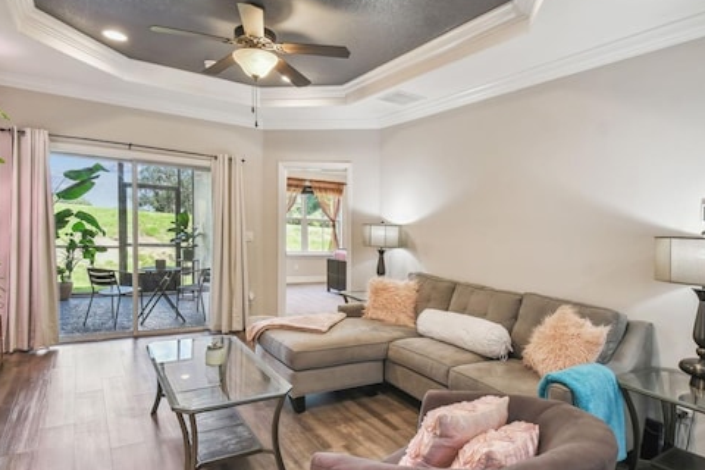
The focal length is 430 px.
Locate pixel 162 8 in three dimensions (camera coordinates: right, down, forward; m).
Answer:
(-1.39, -1.65, 3.15)

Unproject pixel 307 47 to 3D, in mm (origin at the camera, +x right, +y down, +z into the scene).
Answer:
(-306, -1270, 2945)

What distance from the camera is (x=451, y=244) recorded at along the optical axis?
4.53 metres

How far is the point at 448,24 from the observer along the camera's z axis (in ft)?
10.9

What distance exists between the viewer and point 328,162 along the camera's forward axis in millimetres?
5669

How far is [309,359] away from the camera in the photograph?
10.6 feet

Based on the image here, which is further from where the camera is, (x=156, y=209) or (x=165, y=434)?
(x=156, y=209)

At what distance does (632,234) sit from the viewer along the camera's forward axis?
9.79 ft

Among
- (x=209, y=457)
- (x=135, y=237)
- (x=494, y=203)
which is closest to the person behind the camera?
(x=209, y=457)

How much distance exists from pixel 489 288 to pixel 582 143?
1.44m

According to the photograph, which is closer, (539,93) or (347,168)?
(539,93)

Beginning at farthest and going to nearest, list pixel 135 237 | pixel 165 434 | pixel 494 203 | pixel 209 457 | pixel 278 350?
pixel 135 237 > pixel 494 203 > pixel 278 350 > pixel 165 434 > pixel 209 457

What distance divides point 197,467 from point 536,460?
5.91ft

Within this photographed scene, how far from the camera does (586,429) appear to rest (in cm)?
134

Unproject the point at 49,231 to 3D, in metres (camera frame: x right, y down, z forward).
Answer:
(-3.14, -0.04, 4.40)

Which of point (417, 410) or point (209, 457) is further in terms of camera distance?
point (417, 410)

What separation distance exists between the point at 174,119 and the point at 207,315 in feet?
8.17

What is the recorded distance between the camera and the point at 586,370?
2384mm

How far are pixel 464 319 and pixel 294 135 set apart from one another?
11.2ft

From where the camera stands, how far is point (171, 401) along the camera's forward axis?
224 cm

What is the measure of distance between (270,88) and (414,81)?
1.76 meters

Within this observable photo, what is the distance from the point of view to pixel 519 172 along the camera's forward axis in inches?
150

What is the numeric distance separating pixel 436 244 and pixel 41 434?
12.4ft
